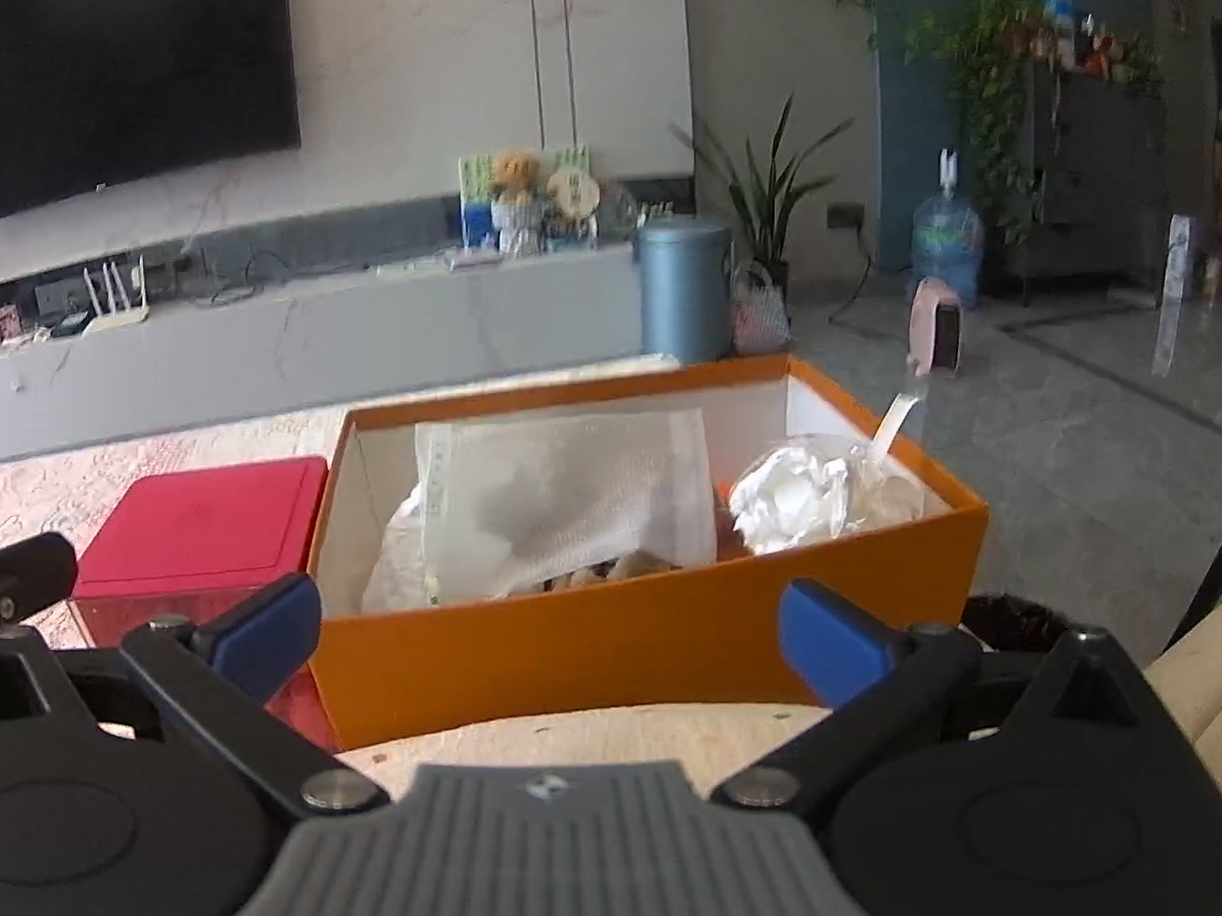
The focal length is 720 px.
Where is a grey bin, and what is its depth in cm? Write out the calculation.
Pixel: (684, 255)
Edge pixels: (642, 290), (729, 290)
Size in pixels = 729 - 642 = 87 px
Actual size: about 23.5 cm
Distance = focal length * actual size / size in pixels = 720 * 23.5 / 87 = 194.5 cm
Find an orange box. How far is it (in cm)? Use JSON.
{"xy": [689, 636], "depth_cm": 26.8}
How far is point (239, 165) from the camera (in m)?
1.86
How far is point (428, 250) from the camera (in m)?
2.12
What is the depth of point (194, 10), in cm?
156.4
